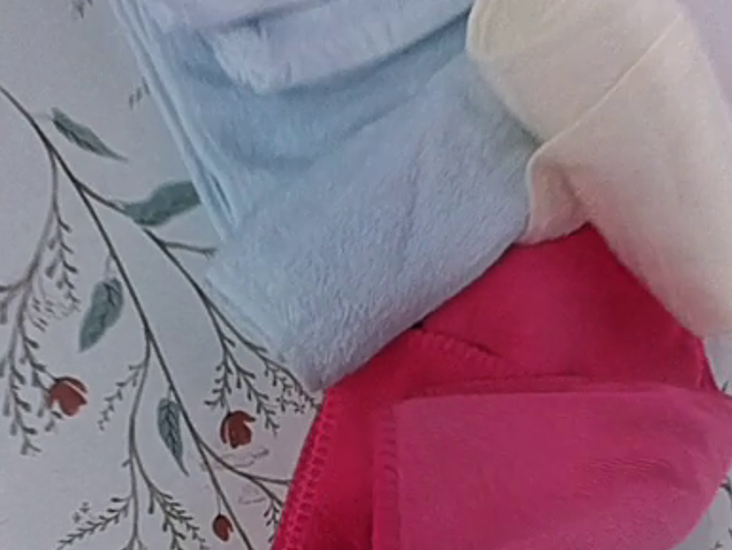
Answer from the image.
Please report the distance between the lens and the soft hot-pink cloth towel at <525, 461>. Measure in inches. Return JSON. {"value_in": 6.4}
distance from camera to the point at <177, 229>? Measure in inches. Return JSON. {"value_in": 7.7}
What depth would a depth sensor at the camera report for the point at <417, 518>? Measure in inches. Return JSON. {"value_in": 5.7}
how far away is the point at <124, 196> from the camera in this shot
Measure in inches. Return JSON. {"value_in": 7.5}
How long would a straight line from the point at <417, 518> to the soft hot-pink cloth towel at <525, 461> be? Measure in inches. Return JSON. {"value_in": 1.4}
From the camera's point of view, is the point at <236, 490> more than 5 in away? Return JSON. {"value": true}
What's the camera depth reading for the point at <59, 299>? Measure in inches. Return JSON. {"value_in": 7.0}
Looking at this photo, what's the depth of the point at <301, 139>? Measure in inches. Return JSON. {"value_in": 7.6}
